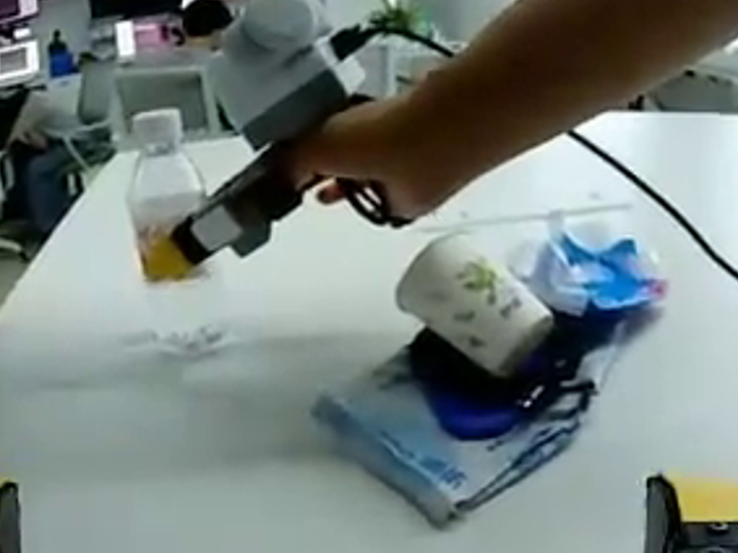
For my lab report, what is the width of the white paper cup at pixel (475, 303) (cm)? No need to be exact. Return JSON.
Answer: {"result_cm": 6}
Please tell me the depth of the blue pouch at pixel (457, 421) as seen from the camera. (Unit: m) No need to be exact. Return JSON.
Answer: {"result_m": 0.30}
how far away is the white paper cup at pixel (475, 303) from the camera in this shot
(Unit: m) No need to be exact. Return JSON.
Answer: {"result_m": 0.32}
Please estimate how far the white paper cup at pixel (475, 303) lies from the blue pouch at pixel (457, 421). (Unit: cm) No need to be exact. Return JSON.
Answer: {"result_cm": 7}
